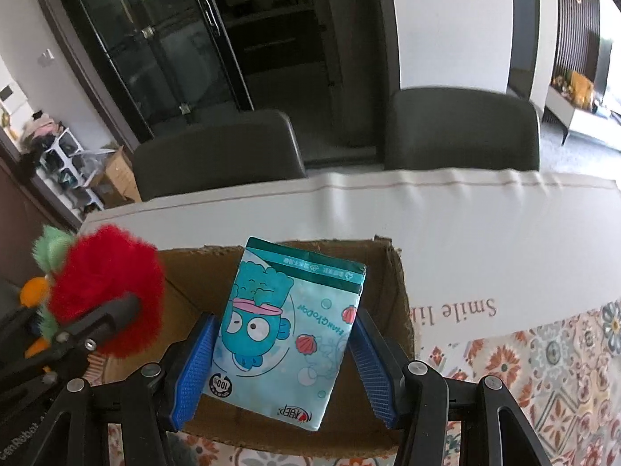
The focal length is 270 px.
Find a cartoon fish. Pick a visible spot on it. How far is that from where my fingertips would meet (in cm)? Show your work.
Where the fingertips would meet: pixel (284, 320), depth ~ 12.9 cm
Cartoon fish: pixel (252, 328), depth ~ 9.8 cm
Forward = object depth - fingertip depth = 9.8 - 12.9 = -3.1 cm
Right of the fingertips ~ -1.2 cm
Down from the fingertips ~ -0.5 cm
Distance = sqrt(forward**2 + right**2 + down**2) = sqrt((-3.1)**2 + (-1.2)**2 + (-0.5)**2) = 3.4 cm
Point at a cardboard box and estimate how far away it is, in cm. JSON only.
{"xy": [198, 276], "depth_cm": 26.0}
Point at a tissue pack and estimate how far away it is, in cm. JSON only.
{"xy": [292, 306], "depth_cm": 9.9}
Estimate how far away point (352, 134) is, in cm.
152.9
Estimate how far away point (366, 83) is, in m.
1.225
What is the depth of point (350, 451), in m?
0.120
